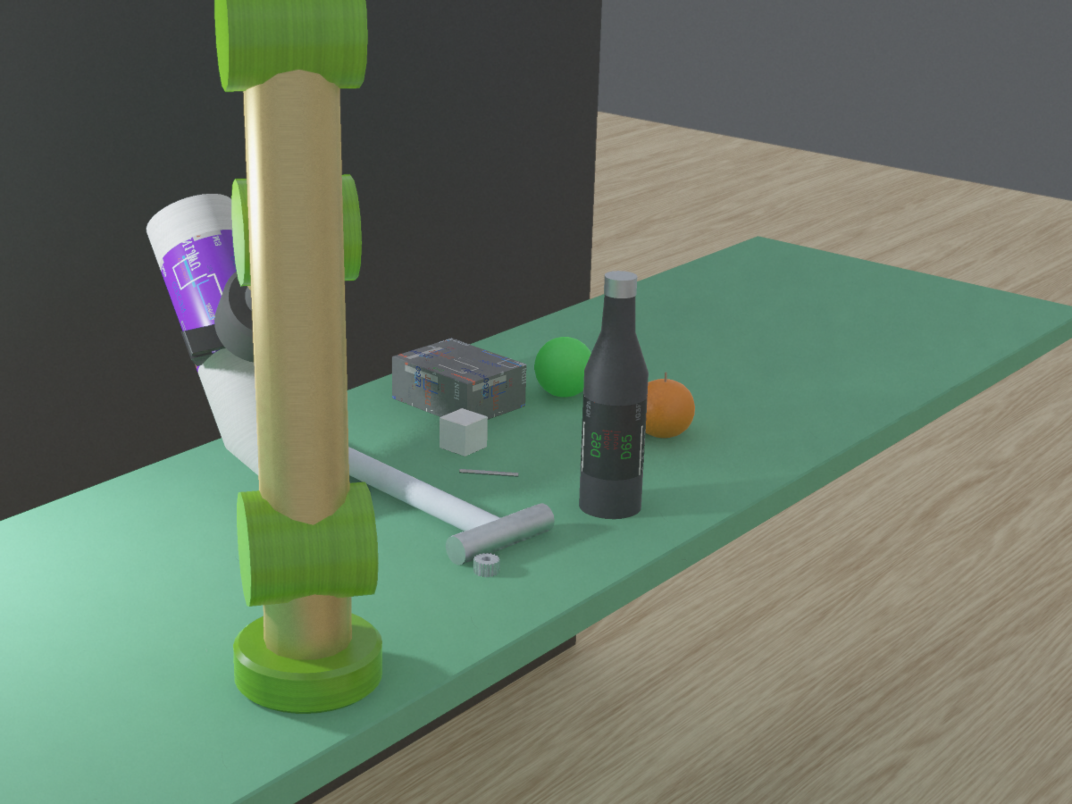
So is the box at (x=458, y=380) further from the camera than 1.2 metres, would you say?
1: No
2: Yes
2
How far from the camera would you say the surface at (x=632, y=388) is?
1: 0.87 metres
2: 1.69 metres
2
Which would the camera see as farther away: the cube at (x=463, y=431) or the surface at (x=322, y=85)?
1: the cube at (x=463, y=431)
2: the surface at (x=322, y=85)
1
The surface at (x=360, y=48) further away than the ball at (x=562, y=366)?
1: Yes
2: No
2
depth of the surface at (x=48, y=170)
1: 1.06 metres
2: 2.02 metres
2
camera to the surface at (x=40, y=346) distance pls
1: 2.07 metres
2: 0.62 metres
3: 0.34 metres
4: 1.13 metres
1
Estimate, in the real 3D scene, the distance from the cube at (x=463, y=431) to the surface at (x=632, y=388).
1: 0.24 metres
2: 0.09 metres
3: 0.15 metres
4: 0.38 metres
1
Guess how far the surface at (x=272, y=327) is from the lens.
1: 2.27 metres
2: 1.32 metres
2
